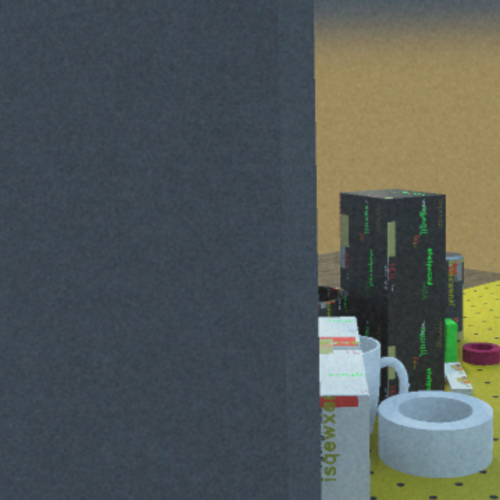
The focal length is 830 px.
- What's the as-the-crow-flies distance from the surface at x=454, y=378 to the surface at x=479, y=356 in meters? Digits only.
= 0.09
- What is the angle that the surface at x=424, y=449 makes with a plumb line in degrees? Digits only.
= 0
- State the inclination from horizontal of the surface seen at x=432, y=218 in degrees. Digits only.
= 90
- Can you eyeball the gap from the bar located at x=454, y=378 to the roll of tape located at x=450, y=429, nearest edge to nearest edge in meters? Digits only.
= 0.13
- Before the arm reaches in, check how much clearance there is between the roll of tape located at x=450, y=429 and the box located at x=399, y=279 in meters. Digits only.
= 0.07
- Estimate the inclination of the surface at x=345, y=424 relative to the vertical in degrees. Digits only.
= 0
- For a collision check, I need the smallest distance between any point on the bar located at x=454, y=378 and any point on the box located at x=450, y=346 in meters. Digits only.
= 0.02
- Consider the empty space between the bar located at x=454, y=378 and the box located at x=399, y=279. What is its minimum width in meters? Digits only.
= 0.02
